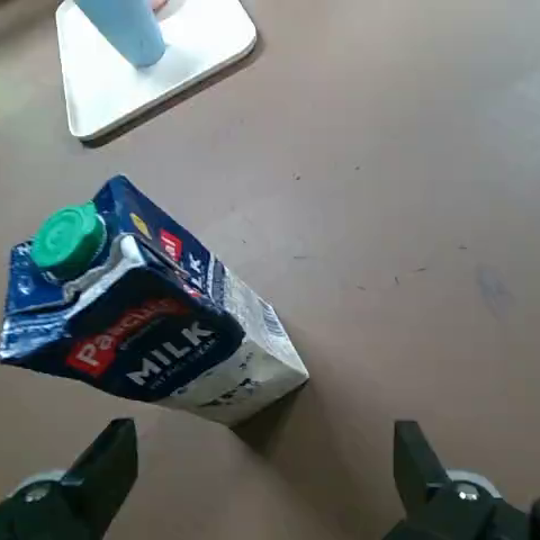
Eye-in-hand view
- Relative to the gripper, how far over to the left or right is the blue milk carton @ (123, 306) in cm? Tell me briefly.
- About 5.7 cm left.
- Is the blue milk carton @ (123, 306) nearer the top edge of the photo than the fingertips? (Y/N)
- Y.
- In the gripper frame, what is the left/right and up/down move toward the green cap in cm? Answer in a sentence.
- You'd go 8.5 cm left and 6.5 cm up.
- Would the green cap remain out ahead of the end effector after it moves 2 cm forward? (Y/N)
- Y.
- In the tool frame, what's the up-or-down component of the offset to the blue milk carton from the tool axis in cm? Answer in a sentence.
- The blue milk carton is 3.9 cm up.
